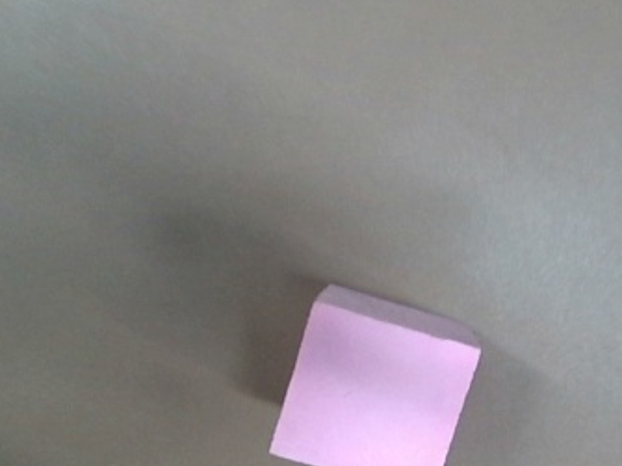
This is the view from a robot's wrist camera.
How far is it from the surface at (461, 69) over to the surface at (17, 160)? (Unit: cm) Just about 19.7 centimeters.
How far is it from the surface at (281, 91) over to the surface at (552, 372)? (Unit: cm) Just about 17.0 centimeters.
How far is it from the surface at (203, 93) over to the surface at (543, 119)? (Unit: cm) Just about 14.7 centimeters.
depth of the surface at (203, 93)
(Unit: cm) Approximately 32.1 centimeters.
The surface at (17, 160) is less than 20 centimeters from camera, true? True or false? false
